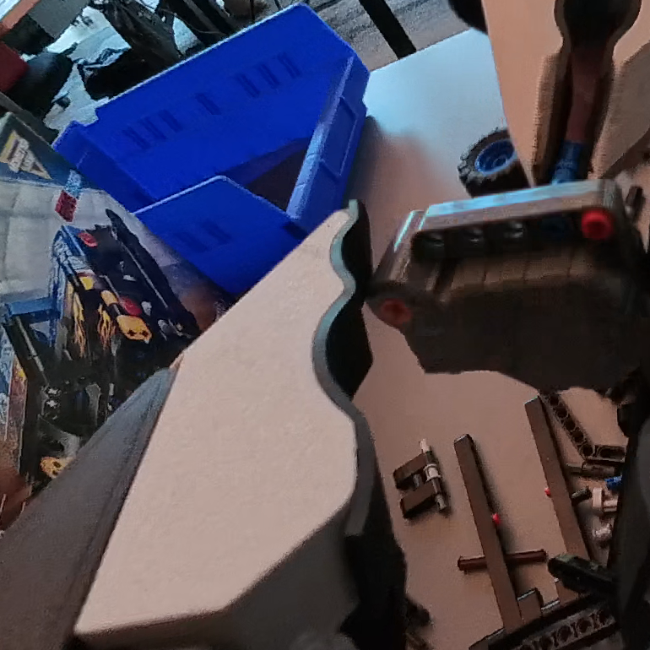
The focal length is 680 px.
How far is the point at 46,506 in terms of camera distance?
0.084 m

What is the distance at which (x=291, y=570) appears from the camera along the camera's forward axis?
0.233 feet

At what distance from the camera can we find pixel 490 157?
16.59 inches

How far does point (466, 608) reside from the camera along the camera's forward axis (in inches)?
11.31

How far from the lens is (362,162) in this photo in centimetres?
55.9

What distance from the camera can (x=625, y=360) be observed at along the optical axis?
0.385 ft

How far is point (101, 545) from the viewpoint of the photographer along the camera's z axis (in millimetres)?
78

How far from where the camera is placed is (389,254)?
13.0 cm

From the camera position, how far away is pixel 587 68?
0.183 meters
